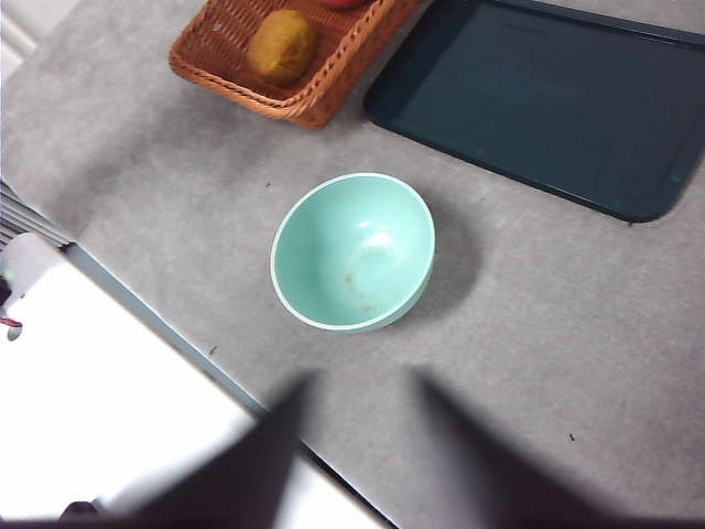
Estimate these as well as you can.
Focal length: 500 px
I need to know whether the dark tray at (x=576, y=104) is less than 700 millimetres from the hand's fingertips. Answer: yes
How far should the end effector advance along its axis to be level with the teal bowl at (x=354, y=247) (millimeters)? A rough figure will do. Tell me briefly. Answer: 276 millimetres or so.
What left-right shift would put the TCP in line with the teal bowl at (x=354, y=247) (millimeters)? A rough figure will do. Tell me briefly. Answer: It's 6 millimetres left.
